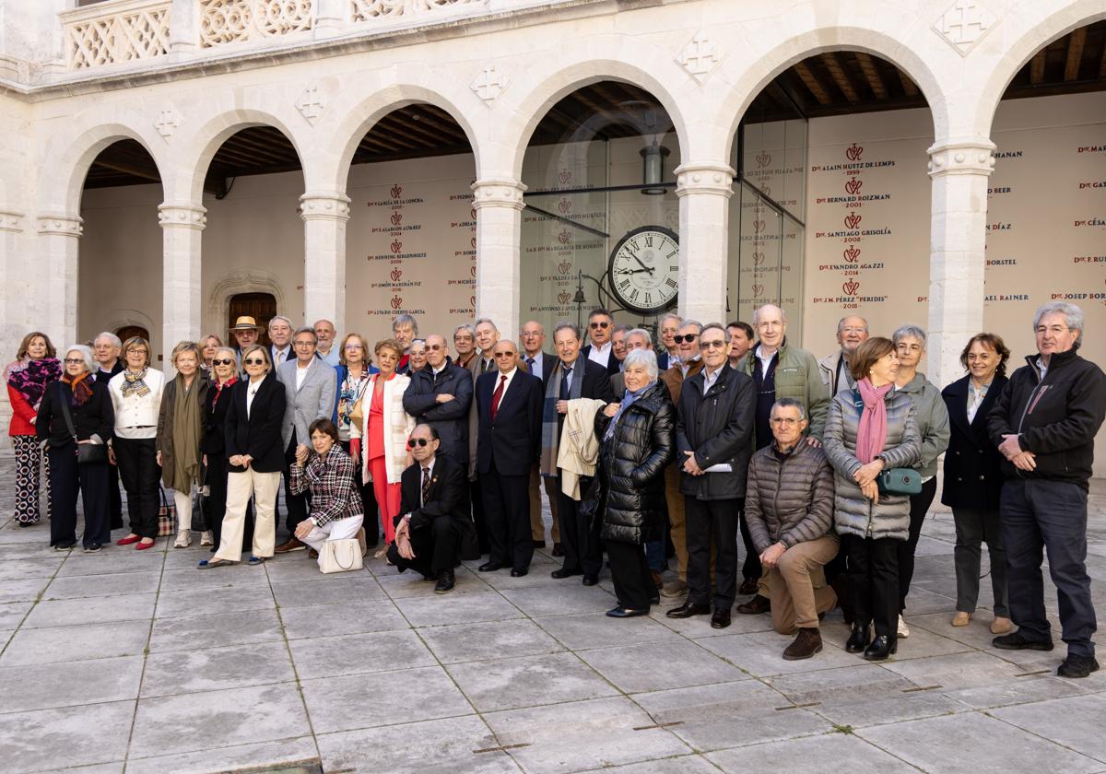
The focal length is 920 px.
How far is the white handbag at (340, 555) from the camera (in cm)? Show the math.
Edges: (318, 555), (363, 555)
Real size ≈ 30.2 cm
Apparent size = 363 - 318 = 45 px
Depth = focal length · real size / apparent size = 920 · 30.2 / 45 = 617.4 cm
